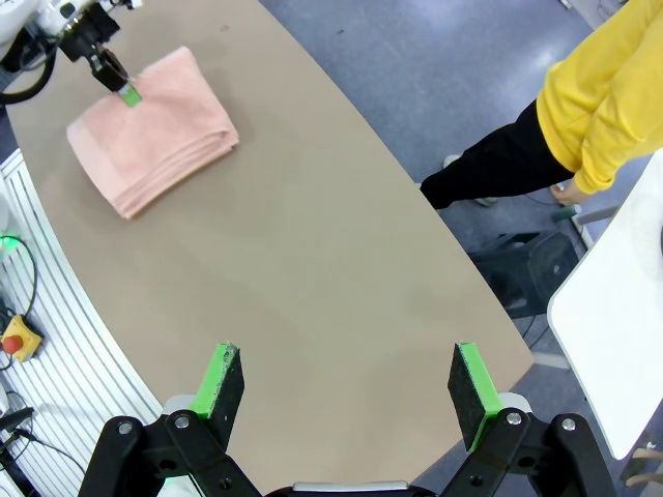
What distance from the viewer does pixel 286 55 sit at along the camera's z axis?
670 mm

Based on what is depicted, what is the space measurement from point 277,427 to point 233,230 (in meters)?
0.34

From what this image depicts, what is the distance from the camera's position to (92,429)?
25.54 inches

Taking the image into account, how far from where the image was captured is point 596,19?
7.064ft

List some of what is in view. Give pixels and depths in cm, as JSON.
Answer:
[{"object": "towel", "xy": [155, 129], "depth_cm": 52.6}]

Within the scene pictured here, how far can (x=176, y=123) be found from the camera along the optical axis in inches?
20.97

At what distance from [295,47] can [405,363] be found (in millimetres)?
646

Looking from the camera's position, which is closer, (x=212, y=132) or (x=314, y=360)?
(x=212, y=132)

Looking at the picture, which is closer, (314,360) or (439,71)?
(314,360)

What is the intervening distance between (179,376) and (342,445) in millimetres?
304

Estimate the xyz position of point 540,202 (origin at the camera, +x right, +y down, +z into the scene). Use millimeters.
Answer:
(1084, -277, 1744)

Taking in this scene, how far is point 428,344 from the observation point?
0.65 m

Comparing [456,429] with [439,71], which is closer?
[456,429]

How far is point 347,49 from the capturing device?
1.65 meters

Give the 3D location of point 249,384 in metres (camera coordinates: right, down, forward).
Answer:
(-0.139, 0.215, 0.590)

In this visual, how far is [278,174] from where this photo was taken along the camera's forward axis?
0.64 metres

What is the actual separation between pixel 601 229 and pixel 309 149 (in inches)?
76.83

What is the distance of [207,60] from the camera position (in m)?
0.64
